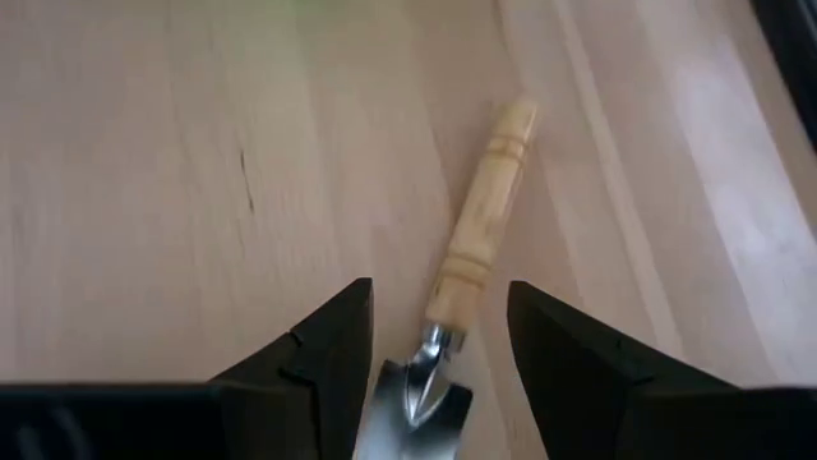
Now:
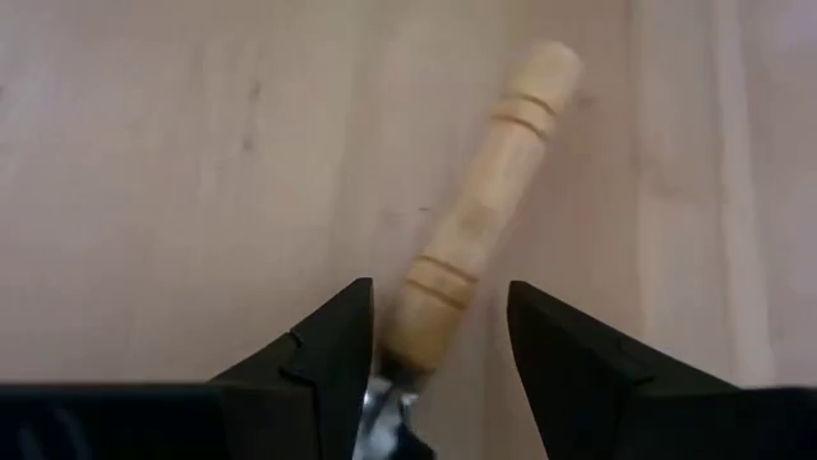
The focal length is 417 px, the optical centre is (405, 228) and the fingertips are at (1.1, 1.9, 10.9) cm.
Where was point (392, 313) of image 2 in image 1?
[431, 294]
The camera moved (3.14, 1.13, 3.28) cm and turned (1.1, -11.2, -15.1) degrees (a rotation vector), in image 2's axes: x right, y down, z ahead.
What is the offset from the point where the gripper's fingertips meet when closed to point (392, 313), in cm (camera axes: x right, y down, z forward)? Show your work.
In image 1: (431, 294)
Lens distortion: small
Corrected for the turn = (431, 294) rotated by (-1.1, 11.2, 15.1) degrees = (494, 320)
Parallax in x = 494 - 392 = 102 px
Pixels from centre = 494 - 405 = 89 px
Depth = (focal length × move right - pixels from centre × move ahead) / parallax = (417 × 3.14 - 89 × 3.28) / 102 = (1309.38 - 291.92) / 102 = 1017.46 / 102 = 10.0 cm
Right of the camera = (x - centre x) × depth / focal length = (392 - 405) × 10.0 / 417 = -0.3 cm
Down from the camera = (y - centre y) × depth / focal length = (313 - 228) × 10.0 / 417 = 2.0 cm
From the fingertips = (right, down, depth) - fingertips = (-0.3, 2.0, 10.0) - (1.1, 1.9, 10.9) = (-1.4, 0.1, -0.9) cm
Between the fingers? yes
